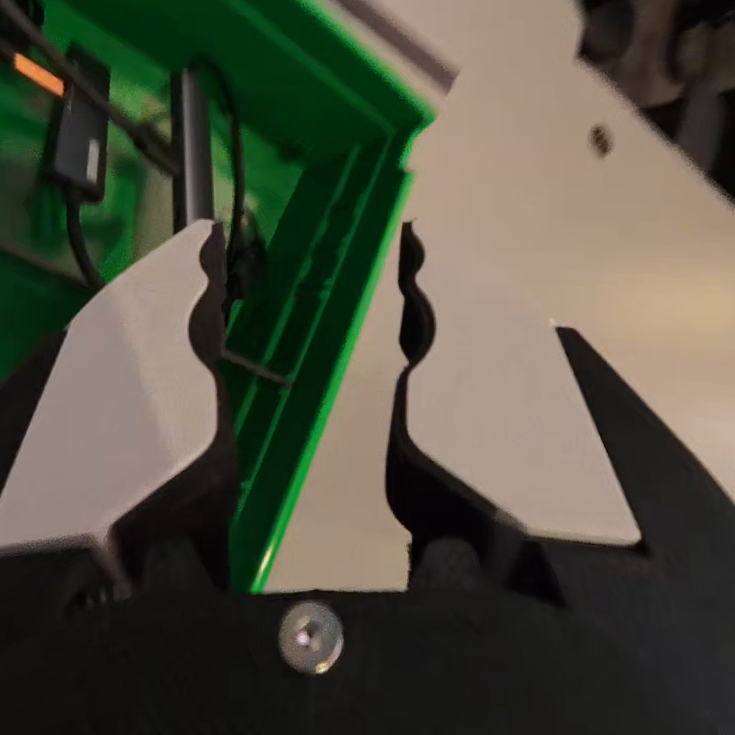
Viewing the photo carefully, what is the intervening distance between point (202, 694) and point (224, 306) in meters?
0.23

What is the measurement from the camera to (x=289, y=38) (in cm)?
21.8

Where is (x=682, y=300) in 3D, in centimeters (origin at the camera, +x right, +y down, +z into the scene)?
(35.1, -8.9, 64.8)

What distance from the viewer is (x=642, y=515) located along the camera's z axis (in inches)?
2.87

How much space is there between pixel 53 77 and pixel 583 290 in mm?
483

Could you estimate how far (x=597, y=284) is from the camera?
554mm

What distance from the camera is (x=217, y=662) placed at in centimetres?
5.4

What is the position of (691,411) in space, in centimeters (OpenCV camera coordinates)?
(35.2, 3.3, 65.9)

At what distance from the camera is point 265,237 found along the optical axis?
1.004ft

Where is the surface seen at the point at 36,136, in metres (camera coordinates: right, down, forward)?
(-0.160, -0.112, 0.231)

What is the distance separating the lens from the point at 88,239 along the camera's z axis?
0.25 meters

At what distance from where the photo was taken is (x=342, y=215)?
0.26 meters

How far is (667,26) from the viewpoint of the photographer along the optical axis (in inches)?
75.24

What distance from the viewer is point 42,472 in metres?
0.07

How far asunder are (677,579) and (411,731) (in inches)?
1.34
